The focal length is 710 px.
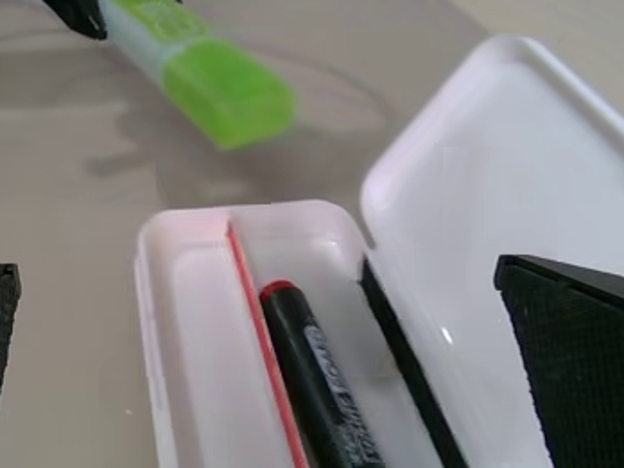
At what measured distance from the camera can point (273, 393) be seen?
242 millimetres

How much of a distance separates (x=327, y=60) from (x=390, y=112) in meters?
0.063

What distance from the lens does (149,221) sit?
27.8cm

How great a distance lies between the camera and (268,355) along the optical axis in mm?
246

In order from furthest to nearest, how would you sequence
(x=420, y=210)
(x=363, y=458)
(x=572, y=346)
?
(x=420, y=210)
(x=363, y=458)
(x=572, y=346)

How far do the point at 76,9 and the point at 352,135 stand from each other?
161mm

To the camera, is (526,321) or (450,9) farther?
(450,9)

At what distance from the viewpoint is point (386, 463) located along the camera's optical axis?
234 mm

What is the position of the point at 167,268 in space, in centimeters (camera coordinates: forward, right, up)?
(28.0, -5.8, -1.4)

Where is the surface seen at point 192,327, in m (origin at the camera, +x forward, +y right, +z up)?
(0.265, -0.045, -0.035)

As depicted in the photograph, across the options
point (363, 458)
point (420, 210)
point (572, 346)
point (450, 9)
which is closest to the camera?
point (572, 346)

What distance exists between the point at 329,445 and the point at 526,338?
130 millimetres

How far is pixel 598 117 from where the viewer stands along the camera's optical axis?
0.219 metres

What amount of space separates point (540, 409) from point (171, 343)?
18.2cm

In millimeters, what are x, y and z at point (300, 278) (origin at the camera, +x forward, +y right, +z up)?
(286, -5, -18)

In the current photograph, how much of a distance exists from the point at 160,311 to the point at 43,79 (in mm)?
183

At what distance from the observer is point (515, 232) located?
0.237 m

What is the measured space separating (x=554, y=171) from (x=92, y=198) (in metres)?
0.191

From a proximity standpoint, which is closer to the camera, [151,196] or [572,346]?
[572,346]

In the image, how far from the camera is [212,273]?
0.284m

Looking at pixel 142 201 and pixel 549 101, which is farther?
pixel 142 201

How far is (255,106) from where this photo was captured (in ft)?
0.811

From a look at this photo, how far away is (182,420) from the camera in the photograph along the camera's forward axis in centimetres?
23.6
